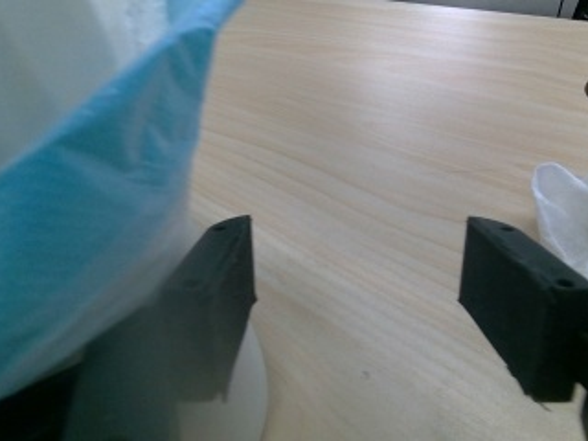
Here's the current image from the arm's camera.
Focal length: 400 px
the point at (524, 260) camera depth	7 cm
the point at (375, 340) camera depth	17 cm
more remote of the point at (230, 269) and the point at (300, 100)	The point at (300, 100)
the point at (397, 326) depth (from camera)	17 cm
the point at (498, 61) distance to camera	28 cm
